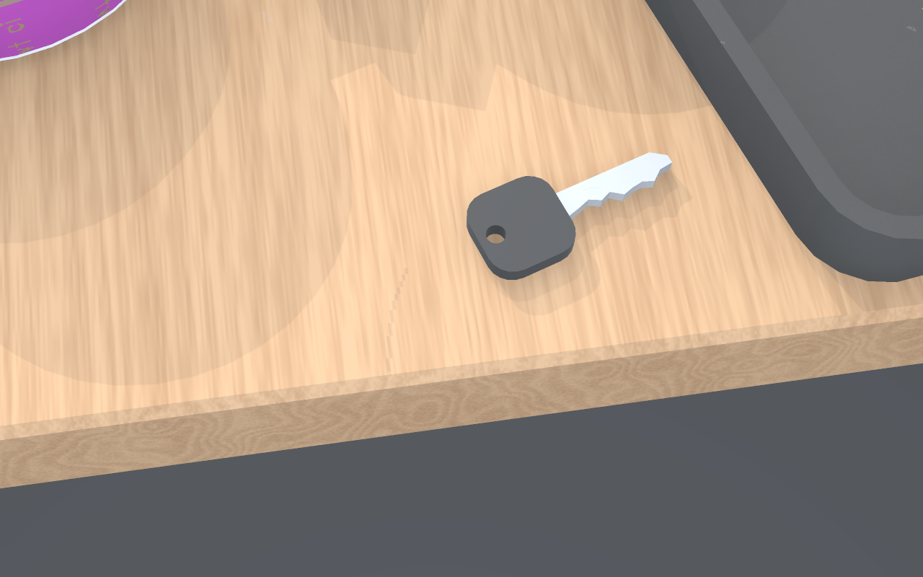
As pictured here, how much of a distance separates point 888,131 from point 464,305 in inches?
3.71

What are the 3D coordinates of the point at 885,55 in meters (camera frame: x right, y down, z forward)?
(0.089, -0.049, 0.298)

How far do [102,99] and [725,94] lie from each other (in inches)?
5.02

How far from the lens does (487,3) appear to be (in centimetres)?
30.5

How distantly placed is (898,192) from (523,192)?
7.5 cm

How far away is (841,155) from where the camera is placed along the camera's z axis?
287mm

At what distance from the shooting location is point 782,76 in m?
0.295

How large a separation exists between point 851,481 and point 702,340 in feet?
2.822

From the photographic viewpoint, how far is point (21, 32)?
0.286 meters

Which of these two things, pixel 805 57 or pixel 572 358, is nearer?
pixel 572 358

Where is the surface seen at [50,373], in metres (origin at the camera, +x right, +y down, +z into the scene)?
(-0.077, 0.016, 0.267)

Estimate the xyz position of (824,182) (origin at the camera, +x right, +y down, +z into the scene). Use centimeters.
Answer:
(6.8, -2.0, 26.7)

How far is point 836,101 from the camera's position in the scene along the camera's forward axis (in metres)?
0.293

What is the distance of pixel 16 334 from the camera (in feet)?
0.887

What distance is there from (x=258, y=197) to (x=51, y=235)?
1.61 inches

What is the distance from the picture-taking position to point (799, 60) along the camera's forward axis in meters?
0.297

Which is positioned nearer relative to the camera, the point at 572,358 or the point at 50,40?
the point at 572,358

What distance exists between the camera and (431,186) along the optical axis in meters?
0.286

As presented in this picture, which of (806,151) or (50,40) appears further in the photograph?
(50,40)

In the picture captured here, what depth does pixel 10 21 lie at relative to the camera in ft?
0.925

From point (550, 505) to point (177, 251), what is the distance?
82.1 centimetres
